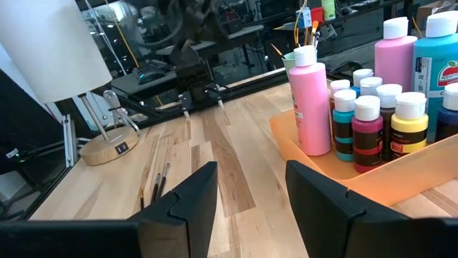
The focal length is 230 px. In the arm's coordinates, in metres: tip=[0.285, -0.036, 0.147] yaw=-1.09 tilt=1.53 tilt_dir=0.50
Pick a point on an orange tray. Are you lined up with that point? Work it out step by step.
Orange tray: pixel (425, 168)
Going straight down, the gripper lands: below the image
Offset right in the image: about 0.160 m
Offset up in the image: about 0.110 m
Image right, in the arm's axes = (cos(yaw), sin(yaw)) = (cos(-1.09), sin(-1.09)) = (0.462, -0.887)
Image up, in the arm's axes = (-sin(yaw), cos(yaw)) = (0.887, 0.462)
Move = offset right * image right + offset up * image up = 0.160 * (0.462, -0.887) + 0.110 * (0.887, 0.462) = (0.171, -0.091) m
Target = tip + move = (0.285, -0.036) + (0.171, -0.091) = (0.456, -0.127) m
Length of the move = sqrt(0.171^2 + (-0.091)^2) = 0.194 m
Lined up (within 0.02 m)? 0.194 >= 0.02, so no
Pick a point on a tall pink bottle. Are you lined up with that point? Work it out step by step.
Tall pink bottle: pixel (308, 74)
Going straight down, the gripper lands: below the image
Offset right in the image: about 0.084 m
Offset up in the image: about 0.215 m
Image right, in the arm's axes = (cos(yaw), sin(yaw)) = (cos(-1.09), sin(-1.09)) = (0.462, -0.887)
Image up, in the arm's axes = (-sin(yaw), cos(yaw)) = (0.887, 0.462)
Move = offset right * image right + offset up * image up = 0.084 * (0.462, -0.887) + 0.215 * (0.887, 0.462) = (0.230, 0.025) m
Target = tip + move = (0.285, -0.036) + (0.230, 0.025) = (0.515, -0.011) m
Length of the move = sqrt(0.230^2 + 0.025^2) = 0.231 m
Lined up (within 0.02 m)? 0.231 >= 0.02, so no
